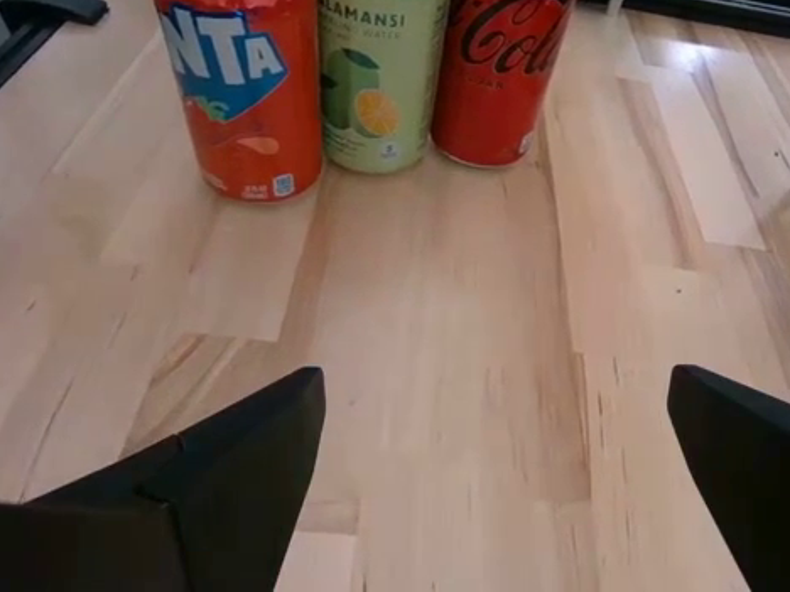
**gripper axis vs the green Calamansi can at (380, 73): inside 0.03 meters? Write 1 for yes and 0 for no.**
0

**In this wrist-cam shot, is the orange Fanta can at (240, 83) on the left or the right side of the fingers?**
left

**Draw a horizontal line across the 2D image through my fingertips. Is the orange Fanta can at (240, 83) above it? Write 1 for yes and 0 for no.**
1

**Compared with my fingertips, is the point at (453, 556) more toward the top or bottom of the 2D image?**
bottom

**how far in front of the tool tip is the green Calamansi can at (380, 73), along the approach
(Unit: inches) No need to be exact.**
around 8 inches

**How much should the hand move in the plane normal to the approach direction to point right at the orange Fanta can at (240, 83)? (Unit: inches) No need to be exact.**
4 inches left, 2 inches up

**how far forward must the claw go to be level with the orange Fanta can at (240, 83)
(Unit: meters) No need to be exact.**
around 0.15 meters

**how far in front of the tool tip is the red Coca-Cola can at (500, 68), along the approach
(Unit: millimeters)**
around 211 millimeters

